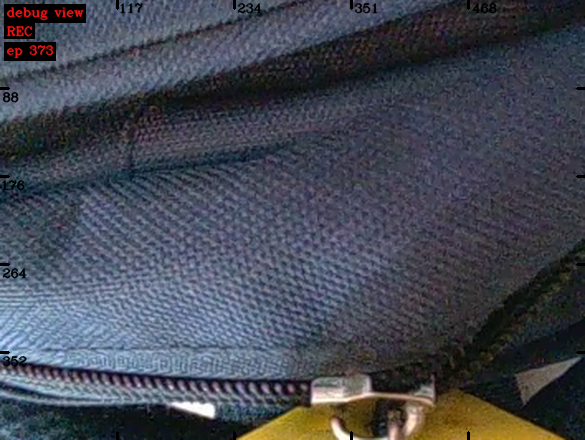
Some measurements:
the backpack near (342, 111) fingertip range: 46 millimetres
